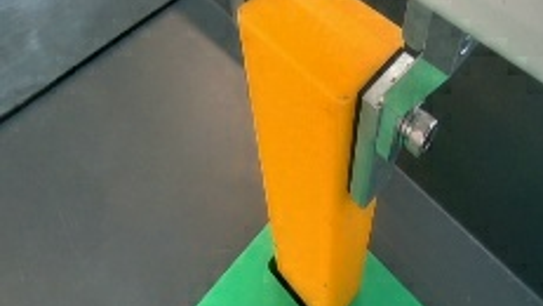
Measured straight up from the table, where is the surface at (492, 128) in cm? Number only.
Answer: 6.9
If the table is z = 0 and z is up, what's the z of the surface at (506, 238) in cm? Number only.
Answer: 1.7
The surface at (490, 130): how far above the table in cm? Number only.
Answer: 6.7
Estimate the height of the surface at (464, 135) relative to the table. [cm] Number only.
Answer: 5.4
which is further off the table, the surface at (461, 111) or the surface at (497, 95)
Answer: surface at (497, 95)
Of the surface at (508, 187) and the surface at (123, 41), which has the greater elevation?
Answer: surface at (508, 187)
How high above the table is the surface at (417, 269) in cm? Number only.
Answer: 0.0
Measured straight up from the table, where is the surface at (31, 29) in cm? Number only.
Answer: 3.1
